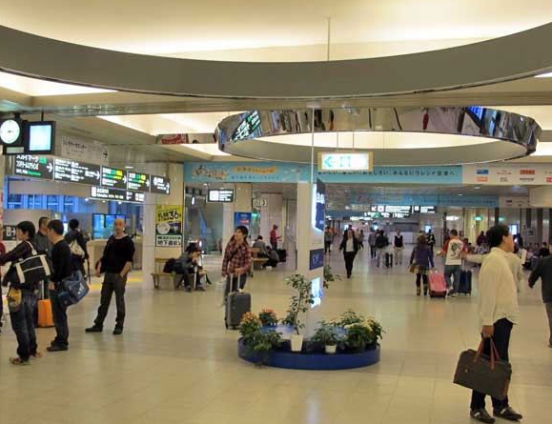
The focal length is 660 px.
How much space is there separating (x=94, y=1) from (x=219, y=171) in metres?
12.0

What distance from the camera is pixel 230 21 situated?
758cm

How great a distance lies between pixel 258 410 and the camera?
5.68 meters

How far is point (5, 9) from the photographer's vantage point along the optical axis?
23.3 feet

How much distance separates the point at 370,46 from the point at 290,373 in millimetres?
4164

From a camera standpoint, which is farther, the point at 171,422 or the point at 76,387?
the point at 76,387

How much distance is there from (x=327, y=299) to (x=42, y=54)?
31.4 feet

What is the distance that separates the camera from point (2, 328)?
9423 millimetres

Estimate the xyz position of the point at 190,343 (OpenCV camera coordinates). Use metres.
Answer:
(-1.16, 1.77, 8.77)

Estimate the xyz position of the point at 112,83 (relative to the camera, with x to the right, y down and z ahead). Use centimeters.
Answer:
(-178, -141, 709)

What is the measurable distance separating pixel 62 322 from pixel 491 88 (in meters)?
6.05

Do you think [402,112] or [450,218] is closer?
[402,112]

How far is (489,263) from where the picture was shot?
18.5 feet

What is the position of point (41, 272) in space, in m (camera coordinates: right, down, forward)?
(-2.60, 0.68, 7.12)

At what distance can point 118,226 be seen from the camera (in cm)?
944

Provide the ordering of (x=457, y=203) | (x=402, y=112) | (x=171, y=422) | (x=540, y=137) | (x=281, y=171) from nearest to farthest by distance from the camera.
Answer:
(x=171, y=422), (x=402, y=112), (x=540, y=137), (x=281, y=171), (x=457, y=203)

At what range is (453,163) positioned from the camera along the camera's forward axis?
17252 millimetres

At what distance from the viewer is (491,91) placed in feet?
27.2

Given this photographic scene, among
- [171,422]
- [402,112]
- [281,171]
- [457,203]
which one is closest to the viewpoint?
[171,422]

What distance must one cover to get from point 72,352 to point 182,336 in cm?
179

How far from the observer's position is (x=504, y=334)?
18.5ft

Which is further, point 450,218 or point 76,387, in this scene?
point 450,218

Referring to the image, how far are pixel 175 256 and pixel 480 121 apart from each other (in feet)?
34.8
